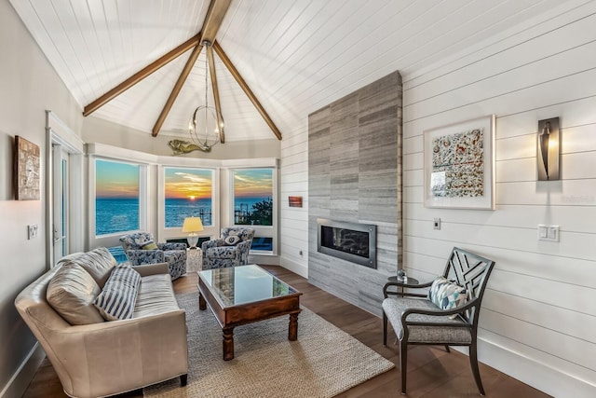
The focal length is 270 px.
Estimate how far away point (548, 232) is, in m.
2.102
